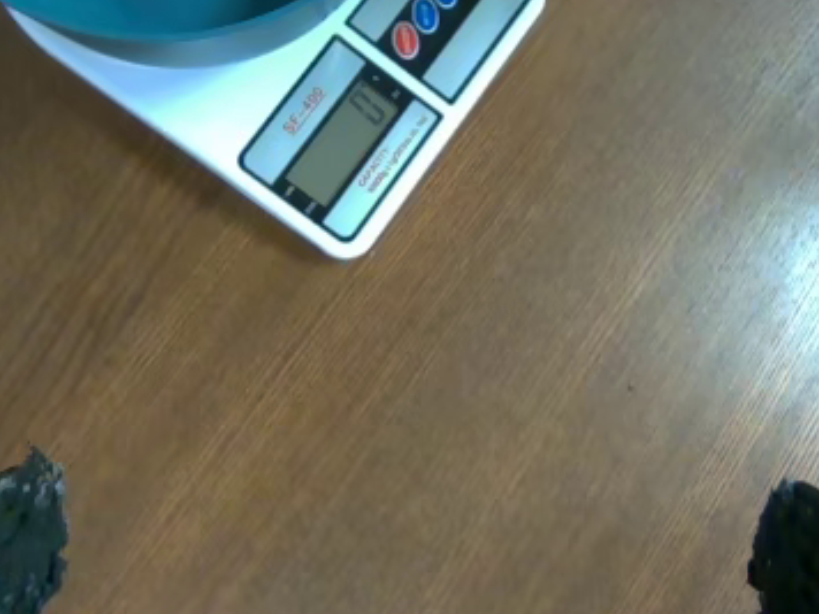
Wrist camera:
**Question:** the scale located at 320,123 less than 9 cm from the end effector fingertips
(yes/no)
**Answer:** No.

